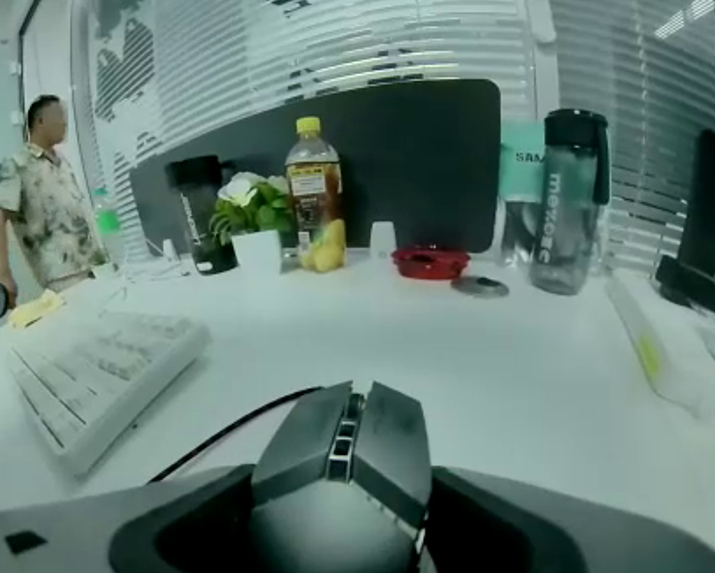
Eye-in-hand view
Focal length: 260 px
Is it the case that the spot at pixel column 252, row 243 lies farther from the camera than the dark mouse?
Yep.
the camera and the spot at pixel column 317, row 454 less than 15 centimeters apart?
Yep.
Estimate how far from the lens the spot at pixel column 369, row 92 is. Measure in cm. No need to be exact.
Roughly 34 centimeters.
